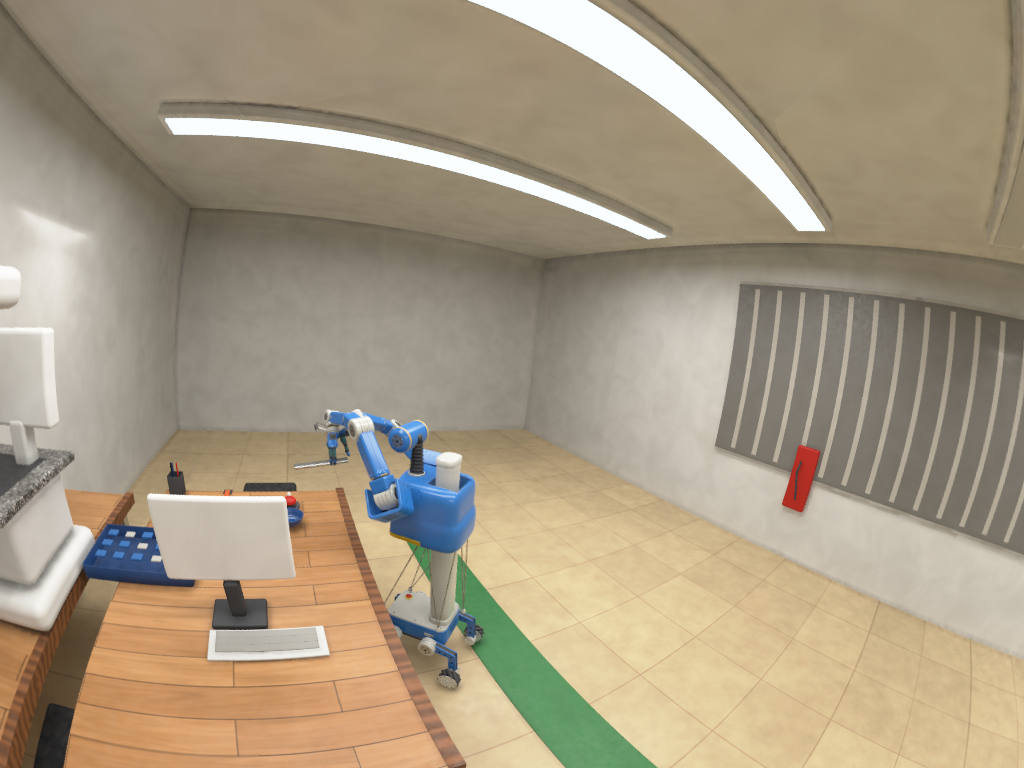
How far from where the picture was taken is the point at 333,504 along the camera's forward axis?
2.020 m

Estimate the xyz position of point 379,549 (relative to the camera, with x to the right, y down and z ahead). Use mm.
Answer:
(-1090, 1361, 2874)

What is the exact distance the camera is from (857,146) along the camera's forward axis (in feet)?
4.115

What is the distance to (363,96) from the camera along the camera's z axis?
180.1 centimetres

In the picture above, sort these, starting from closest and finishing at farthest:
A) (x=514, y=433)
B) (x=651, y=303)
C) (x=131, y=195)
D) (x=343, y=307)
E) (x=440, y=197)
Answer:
(x=131, y=195)
(x=440, y=197)
(x=651, y=303)
(x=343, y=307)
(x=514, y=433)

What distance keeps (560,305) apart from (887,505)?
220.93 inches

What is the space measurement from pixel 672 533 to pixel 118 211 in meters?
6.284

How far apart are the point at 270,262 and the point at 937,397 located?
25.629ft

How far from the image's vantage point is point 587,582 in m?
2.789

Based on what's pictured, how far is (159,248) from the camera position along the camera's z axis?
9.968 ft

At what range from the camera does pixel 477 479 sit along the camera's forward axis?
4.686m

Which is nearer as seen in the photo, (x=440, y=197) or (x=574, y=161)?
(x=574, y=161)

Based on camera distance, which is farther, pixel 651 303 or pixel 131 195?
pixel 651 303

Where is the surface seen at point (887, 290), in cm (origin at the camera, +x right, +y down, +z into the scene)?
(343.3, -85.5, 229.5)

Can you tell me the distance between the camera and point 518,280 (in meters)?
6.761

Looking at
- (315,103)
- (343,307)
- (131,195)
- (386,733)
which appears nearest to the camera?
(386,733)

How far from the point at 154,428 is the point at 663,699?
569.1 centimetres

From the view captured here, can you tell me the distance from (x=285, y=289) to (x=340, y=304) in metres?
0.877

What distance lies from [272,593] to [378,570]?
1.526 meters

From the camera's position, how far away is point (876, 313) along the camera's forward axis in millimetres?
2392

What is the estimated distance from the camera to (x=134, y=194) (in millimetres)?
2102

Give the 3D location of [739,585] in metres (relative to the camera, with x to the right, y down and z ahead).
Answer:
(2.002, 1.773, 2.694)

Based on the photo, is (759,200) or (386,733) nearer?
(386,733)
